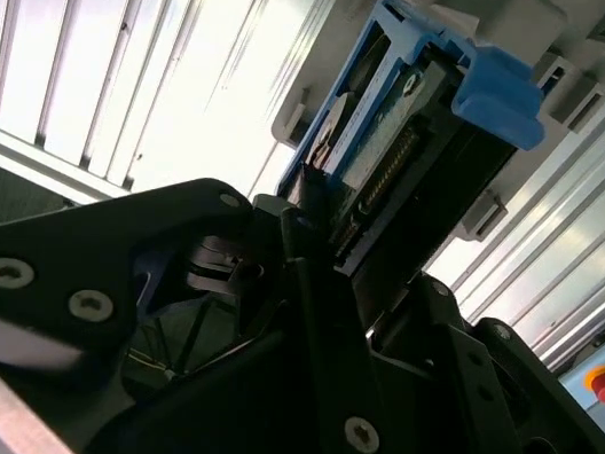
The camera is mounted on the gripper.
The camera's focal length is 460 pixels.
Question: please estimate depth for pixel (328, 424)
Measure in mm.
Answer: 63 millimeters

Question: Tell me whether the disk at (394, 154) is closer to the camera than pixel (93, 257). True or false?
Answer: false

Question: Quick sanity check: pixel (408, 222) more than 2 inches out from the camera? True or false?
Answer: true

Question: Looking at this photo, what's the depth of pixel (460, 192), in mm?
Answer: 105 millimeters

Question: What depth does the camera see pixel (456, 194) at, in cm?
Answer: 10.5 centimeters

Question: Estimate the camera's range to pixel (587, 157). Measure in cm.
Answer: 37.1 centimeters

